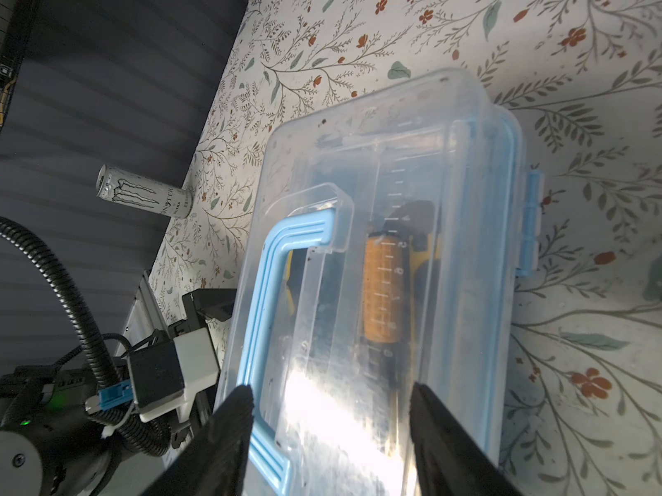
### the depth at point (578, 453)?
158 millimetres from the camera.

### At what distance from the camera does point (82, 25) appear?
Somewhere near 468 millimetres.

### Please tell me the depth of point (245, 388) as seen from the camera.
The depth is 90 millimetres.

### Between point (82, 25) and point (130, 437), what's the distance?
Looks like 615 millimetres.

